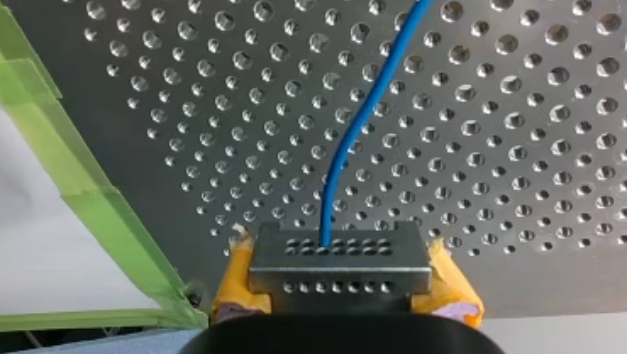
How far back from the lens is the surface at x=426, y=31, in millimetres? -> 225 millimetres
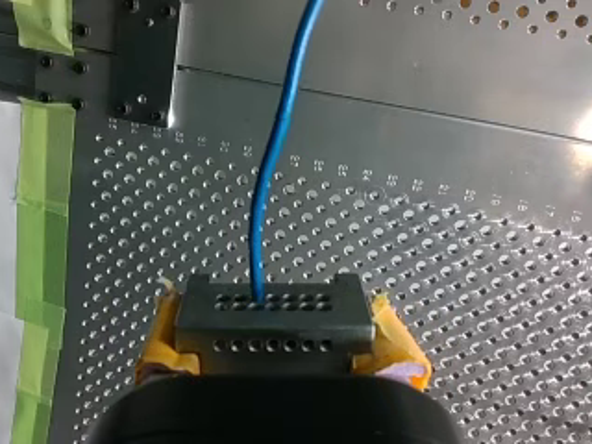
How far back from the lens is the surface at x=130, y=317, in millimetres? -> 517 millimetres
